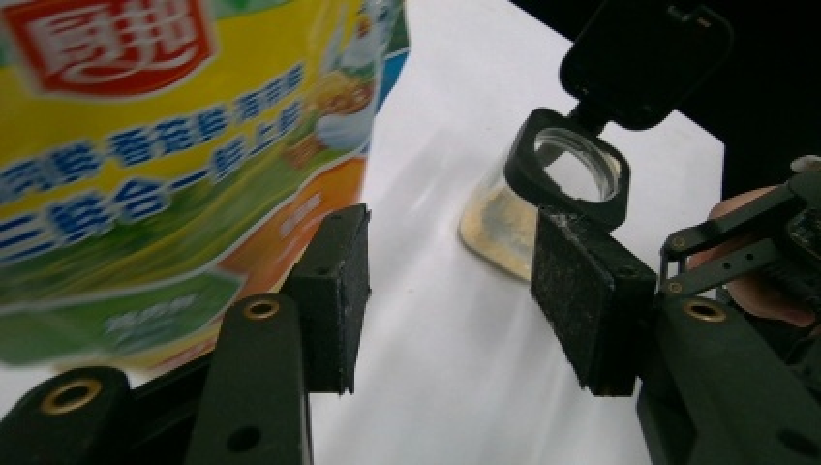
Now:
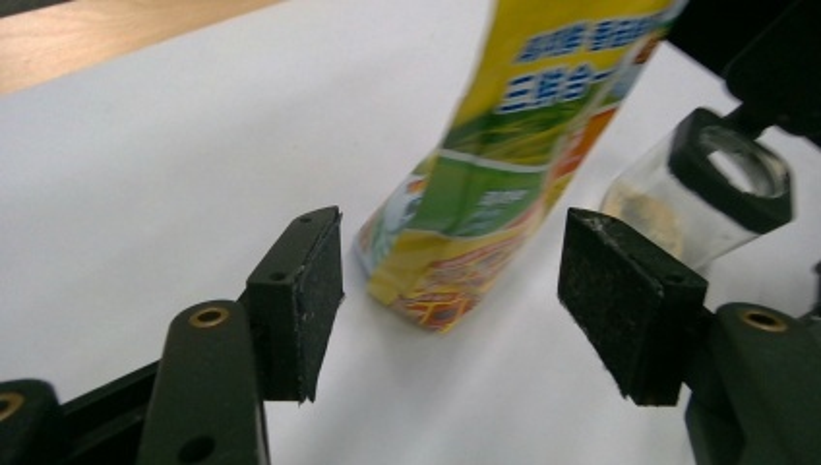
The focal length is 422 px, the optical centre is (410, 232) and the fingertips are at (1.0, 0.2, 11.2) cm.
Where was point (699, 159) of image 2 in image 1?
[531, 171]
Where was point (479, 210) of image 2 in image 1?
[123, 332]
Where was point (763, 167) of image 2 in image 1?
[605, 164]
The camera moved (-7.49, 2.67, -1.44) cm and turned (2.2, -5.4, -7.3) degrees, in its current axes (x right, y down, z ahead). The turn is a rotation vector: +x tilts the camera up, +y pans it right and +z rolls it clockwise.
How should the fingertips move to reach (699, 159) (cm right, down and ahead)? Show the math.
Same point in image 1: (531, 171)
Lens distortion: small
Without the rotation = (531, 171) rotated by (-2.2, 5.4, 7.3) degrees = (581, 205)
Disparity in x = 581 - 699 = -118 px
Pixels from centre = 581 - 410 = 171 px
Depth = (focal length × move right - pixels from centre × move ahead) / disparity = (422 × (-7.49) - 171 × (-1.44)) / (-118) = (-3160.78 - (-246.24)) / (-118) = -2914.54 / (-118) = 24.7 cm
Right of the camera ≈ 17.1 cm
Down from the camera ≈ -4.3 cm
From the fingertips = (right, down, depth) - fingertips = (17.1, -4.3, 24.7) - (1.0, 0.2, 11.2) = (16.1, -4.5, 13.5) cm
Between the fingers? no
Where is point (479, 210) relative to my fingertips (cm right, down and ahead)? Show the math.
Same point in image 1: (123, 332)
Lens distortion: small
Without the rotation = (123, 332) rotated by (-2.2, 5.4, 7.3) degrees = (165, 310)
Disparity in x = 165 - 479 = -314 px
Pixels from centre = 165 - 410 = -245 px
Depth = (focal length × move right - pixels from centre × move ahead) / disparity = (422 × (-7.49) - (-245) × (-1.44)) / (-314) = (-3160.78 - 352.8) / (-314) = -3513.58 / (-314) = 11.2 cm
Right of the camera = (x - centre x) × depth / focal length = (479 - 410) × 11.2 / 422 = 1.8 cm
Down from the camera = (y - centre y) × depth / focal length = (210 - 232) × 11.2 / 422 = -0.6 cm
From the fingertips = (right, down, depth) - fingertips = (1.8, -0.6, 11.2) - (1.0, 0.2, 11.2) = (0.8, -0.8, 0.0) cm
Between the fingers? yes
